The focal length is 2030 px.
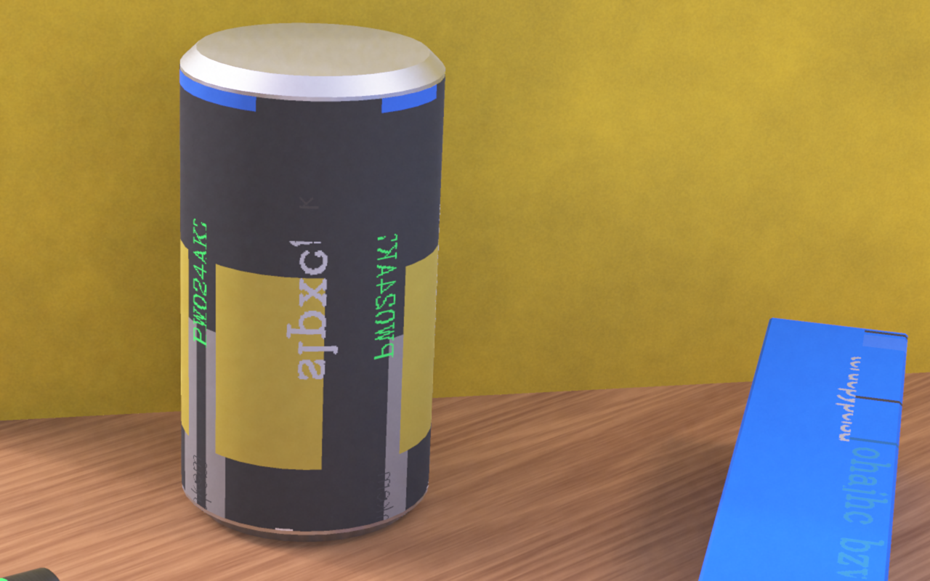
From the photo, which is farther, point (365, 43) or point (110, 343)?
point (110, 343)

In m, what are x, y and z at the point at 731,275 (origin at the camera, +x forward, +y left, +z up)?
(0.621, -0.081, 0.005)

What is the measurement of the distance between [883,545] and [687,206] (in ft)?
0.622

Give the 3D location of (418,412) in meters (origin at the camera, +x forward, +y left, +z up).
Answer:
(0.522, 0.012, -0.031)

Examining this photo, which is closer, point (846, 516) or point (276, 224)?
point (846, 516)

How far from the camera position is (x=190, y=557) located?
0.508 m

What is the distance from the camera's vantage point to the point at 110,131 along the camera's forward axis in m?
0.561

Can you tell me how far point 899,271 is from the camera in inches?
24.98

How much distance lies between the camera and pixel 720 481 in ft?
1.852

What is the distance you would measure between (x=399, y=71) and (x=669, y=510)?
145 millimetres

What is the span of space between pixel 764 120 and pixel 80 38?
7.97 inches

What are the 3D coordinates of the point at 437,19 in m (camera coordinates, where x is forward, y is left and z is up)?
(0.572, 0.008, 0.076)

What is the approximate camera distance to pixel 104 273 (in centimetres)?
57.5

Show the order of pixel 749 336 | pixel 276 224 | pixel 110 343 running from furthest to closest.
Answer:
1. pixel 749 336
2. pixel 110 343
3. pixel 276 224

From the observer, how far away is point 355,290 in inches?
19.46

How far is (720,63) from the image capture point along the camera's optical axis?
1.957ft

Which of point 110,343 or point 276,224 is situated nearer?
point 276,224

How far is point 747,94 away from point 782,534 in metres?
0.195

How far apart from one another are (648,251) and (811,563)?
0.640 feet

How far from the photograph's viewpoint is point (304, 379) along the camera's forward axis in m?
0.499

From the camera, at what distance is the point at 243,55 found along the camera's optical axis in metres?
0.494

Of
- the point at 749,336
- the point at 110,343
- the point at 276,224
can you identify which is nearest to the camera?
the point at 276,224
